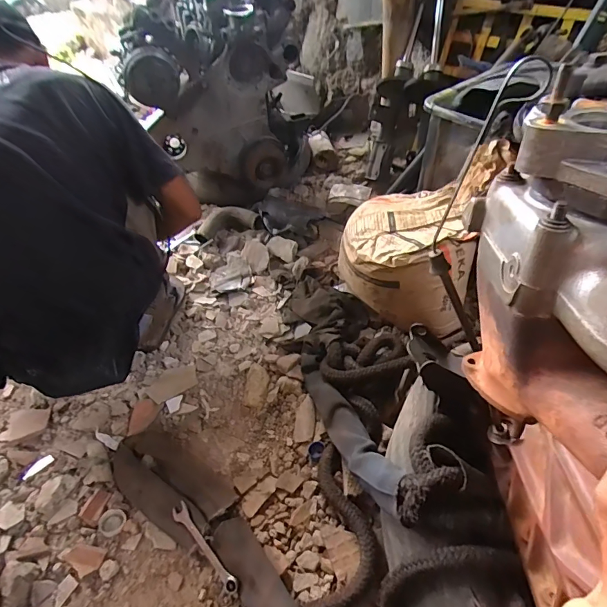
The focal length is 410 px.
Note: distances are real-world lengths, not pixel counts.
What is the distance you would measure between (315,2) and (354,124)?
49.1cm

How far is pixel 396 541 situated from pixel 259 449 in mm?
307

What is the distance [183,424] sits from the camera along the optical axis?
0.828m

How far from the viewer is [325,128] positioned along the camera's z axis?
1.638m

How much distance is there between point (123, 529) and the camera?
676mm

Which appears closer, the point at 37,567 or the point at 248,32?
the point at 37,567

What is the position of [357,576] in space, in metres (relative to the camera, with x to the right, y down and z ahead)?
(0.076, 0.389, 0.582)

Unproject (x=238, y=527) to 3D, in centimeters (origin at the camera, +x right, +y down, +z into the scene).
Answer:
(-10.1, 35.1, 63.9)

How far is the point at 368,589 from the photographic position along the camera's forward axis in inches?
22.26

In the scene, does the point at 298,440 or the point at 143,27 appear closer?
the point at 298,440

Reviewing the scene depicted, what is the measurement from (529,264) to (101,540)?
75.5cm

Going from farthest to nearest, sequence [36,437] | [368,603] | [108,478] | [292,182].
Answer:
[292,182] → [36,437] → [108,478] → [368,603]

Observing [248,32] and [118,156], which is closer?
[118,156]

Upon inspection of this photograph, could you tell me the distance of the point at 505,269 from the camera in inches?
11.14

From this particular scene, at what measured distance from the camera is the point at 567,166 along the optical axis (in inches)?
9.47

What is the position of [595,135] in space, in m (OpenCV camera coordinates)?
(0.163, -0.094, 0.227)

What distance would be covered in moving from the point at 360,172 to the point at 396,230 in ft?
2.273

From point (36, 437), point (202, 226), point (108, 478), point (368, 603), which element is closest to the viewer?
point (368, 603)

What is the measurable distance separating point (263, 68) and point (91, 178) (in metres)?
0.649

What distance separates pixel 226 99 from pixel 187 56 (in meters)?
0.139

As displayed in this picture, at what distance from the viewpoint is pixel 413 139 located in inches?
55.97

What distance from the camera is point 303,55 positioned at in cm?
180.2

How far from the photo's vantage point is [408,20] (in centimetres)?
124.8
